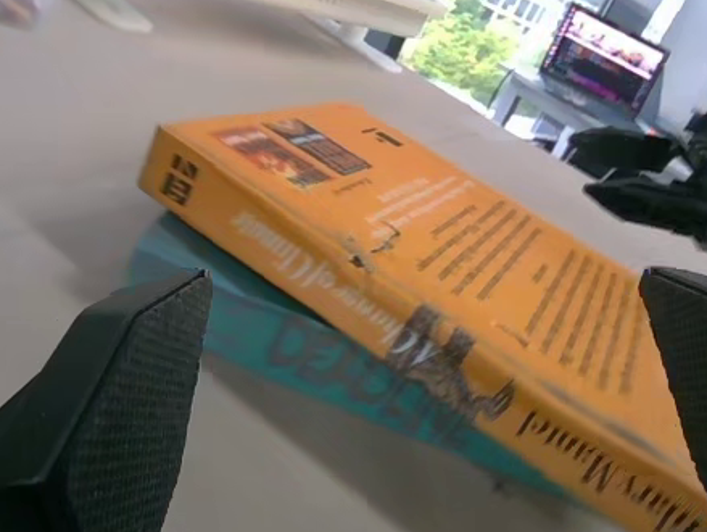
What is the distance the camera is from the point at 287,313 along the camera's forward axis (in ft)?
0.730

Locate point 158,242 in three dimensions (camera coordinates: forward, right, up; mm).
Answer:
(226, -69, 8)

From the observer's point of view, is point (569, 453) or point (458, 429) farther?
point (458, 429)

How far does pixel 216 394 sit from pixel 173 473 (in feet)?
0.452

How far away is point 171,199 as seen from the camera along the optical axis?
0.772ft

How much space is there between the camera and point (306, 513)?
0.197 meters

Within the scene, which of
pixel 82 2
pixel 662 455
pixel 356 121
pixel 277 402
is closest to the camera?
pixel 662 455

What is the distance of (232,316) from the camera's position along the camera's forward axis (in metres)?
0.227

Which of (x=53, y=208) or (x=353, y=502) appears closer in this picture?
(x=353, y=502)

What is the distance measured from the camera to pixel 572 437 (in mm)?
188

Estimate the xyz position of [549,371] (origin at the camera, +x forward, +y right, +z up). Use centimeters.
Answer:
(20.2, 6.3, -3.4)

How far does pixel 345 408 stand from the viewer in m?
0.241

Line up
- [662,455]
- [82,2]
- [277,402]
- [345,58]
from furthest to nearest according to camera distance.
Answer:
[345,58]
[82,2]
[277,402]
[662,455]

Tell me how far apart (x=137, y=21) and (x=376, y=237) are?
1.264 feet

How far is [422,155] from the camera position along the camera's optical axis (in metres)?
0.338

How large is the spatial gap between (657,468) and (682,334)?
0.110 meters

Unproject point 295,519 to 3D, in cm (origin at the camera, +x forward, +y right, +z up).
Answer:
(19.3, -1.7, -7.7)

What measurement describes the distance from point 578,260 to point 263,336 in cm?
16.0

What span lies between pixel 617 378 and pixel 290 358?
0.115m

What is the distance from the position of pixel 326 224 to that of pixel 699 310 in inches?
5.75

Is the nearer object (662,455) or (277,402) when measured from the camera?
(662,455)

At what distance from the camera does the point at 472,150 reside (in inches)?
24.71

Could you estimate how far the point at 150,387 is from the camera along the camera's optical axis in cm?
7.8
